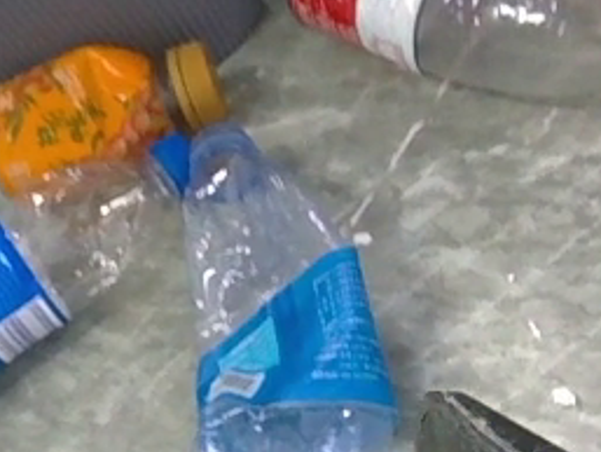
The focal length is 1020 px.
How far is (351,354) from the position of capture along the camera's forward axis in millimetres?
348

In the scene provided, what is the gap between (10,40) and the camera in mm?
493

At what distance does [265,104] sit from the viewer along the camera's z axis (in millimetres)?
505

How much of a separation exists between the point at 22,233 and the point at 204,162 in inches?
3.66

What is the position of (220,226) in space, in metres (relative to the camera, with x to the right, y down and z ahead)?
(-0.034, 0.000, 0.423)

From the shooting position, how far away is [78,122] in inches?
18.88

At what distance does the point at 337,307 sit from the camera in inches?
14.25

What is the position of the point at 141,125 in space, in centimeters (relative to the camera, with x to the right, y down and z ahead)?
(-7.7, -4.8, 48.2)

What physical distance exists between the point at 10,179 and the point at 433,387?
0.23 m

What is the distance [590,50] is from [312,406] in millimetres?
172

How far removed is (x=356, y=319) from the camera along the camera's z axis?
0.36m

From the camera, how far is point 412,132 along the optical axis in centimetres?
45.8

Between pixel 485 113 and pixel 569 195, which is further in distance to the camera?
pixel 485 113

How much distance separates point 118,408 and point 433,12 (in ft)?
0.69

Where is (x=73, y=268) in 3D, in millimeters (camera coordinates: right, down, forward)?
(-105, 19, 457)

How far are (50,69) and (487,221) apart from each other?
8.82 inches

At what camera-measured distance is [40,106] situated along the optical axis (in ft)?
1.58

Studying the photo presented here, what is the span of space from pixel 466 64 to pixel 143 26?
166 mm

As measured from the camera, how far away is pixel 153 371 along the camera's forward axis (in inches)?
17.19
